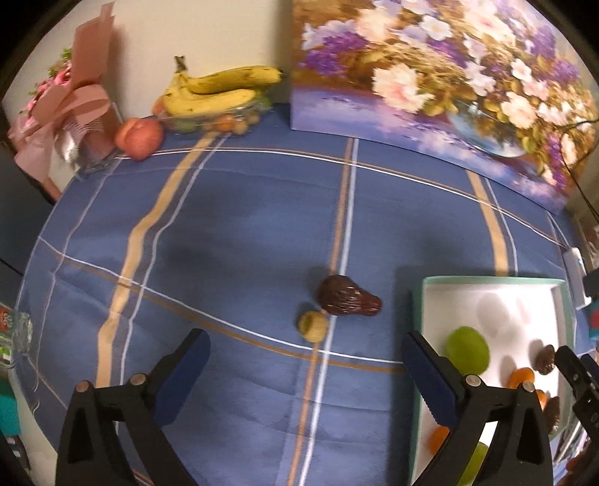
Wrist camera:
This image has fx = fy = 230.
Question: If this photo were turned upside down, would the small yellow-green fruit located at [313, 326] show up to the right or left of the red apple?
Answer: left

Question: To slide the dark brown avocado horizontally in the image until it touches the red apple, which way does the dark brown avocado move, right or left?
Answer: left

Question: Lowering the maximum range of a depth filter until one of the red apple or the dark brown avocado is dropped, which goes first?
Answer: the red apple

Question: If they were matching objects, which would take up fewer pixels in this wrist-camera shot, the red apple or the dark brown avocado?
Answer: the red apple

